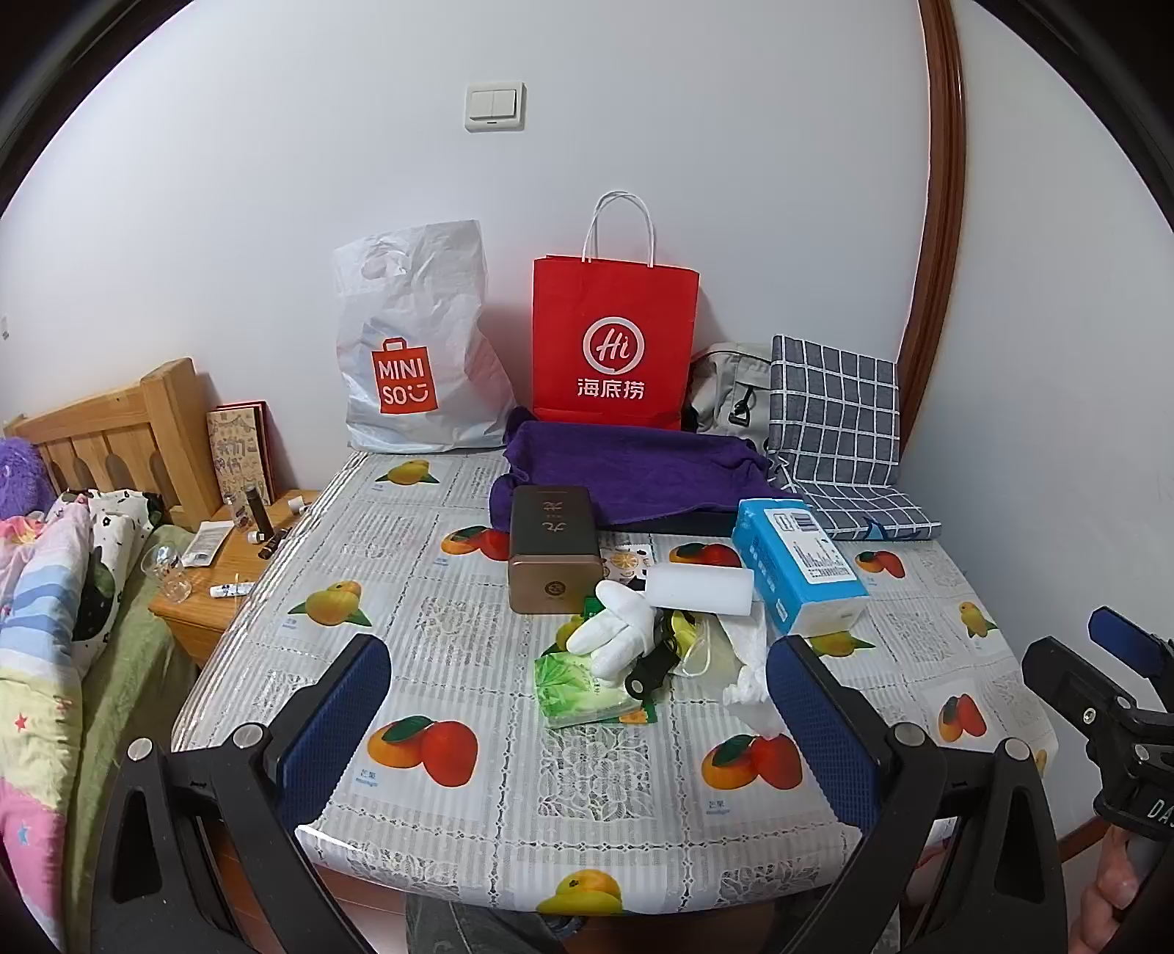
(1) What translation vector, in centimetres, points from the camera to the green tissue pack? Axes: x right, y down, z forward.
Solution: (-0.5, 13.6, 30.7)
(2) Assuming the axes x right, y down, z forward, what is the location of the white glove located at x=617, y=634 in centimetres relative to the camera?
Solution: (2.8, 9.3, 32.6)
